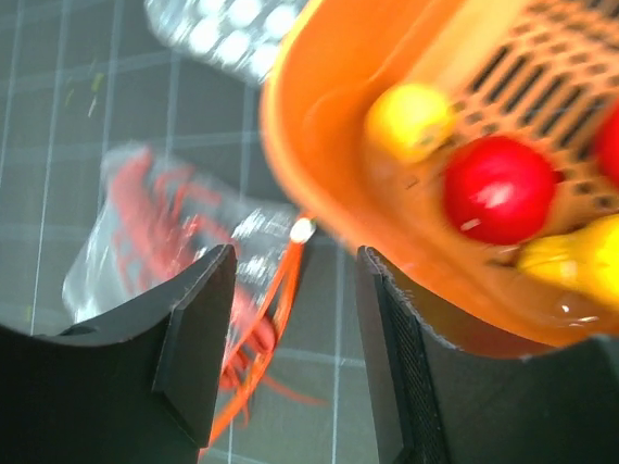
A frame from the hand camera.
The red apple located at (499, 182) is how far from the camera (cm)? About 25.9 cm from the camera.
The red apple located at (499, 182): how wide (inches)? Looks like 2.6 in.
